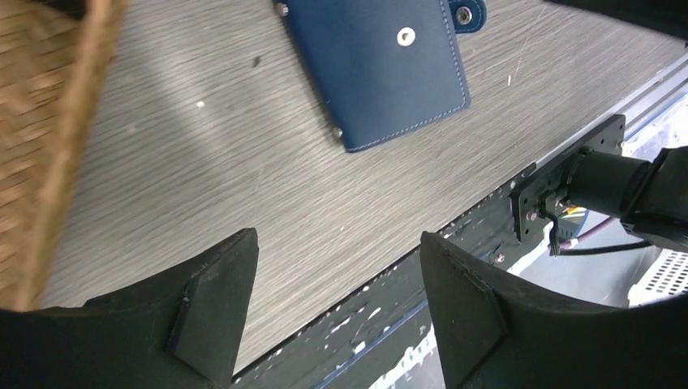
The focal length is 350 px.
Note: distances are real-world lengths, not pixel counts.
How far is the point at (489,44) from the point at (71,144)? -> Estimated: 28.3 cm.
How far is the point at (244,101) from me, looking through this camera? -> Approximately 19.1 cm.
Please tell me the depth of the point at (489,44) as seen from the camera. -> The point at (489,44) sits about 27.6 cm away.
